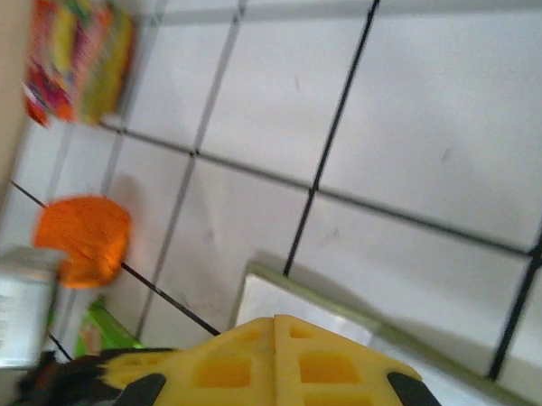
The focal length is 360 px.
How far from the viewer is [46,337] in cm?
14.1

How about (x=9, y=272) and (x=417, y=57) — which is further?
(x=417, y=57)

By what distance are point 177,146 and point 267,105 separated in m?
0.08

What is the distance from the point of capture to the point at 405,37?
0.17 meters

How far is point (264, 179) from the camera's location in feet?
0.69

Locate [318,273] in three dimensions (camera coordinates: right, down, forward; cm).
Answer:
(2.4, 3.6, 18.2)

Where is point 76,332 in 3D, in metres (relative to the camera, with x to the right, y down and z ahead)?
(-0.168, 0.112, 0.302)

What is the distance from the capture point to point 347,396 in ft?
0.19

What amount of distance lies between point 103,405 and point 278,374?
0.12 meters

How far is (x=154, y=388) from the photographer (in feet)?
0.20

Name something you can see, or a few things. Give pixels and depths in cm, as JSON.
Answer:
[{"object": "card holder", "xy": [464, 395], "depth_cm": 13.7}]

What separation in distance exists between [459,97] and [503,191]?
45 mm

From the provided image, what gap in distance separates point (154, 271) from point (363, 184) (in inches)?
6.41

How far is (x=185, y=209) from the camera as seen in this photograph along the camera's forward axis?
0.807 feet

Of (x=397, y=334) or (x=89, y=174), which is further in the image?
(x=89, y=174)

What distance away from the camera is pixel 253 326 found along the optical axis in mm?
83

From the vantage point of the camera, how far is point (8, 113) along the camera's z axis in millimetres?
470

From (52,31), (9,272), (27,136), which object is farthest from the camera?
(27,136)
